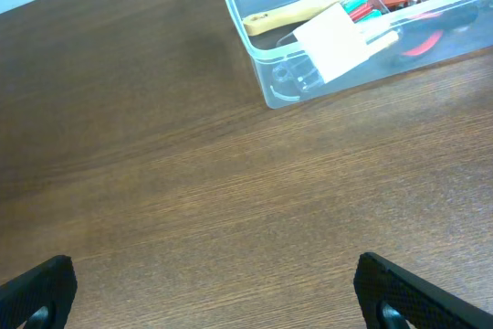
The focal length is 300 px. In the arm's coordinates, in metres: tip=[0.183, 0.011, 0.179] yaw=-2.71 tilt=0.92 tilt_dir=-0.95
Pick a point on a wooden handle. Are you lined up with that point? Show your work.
Wooden handle: pixel (264, 21)
Spot straight below the gripper: (267, 293)
Error right in the picture ≈ 0.017 m
Error up in the picture ≈ 0.306 m
Picture right, in the arm's axes = (cos(yaw), sin(yaw)) = (cos(-2.71), sin(-2.71)) = (-0.908, -0.418)
Picture up, in the arm's axes = (-sin(yaw), cos(yaw)) = (0.418, -0.908)
Move = error right * picture right + error up * picture up = 0.017 * (-0.908, -0.418) + 0.306 * (0.418, -0.908) = (0.112, -0.285) m
Target = tip + move = (0.183, 0.011) + (0.112, -0.285) = (0.295, -0.274) m
Length of the move = sqrt(0.112^2 + (-0.285)^2) = 0.306 m
Lined up (within 0.02 m)? 0.306 >= 0.02, so no
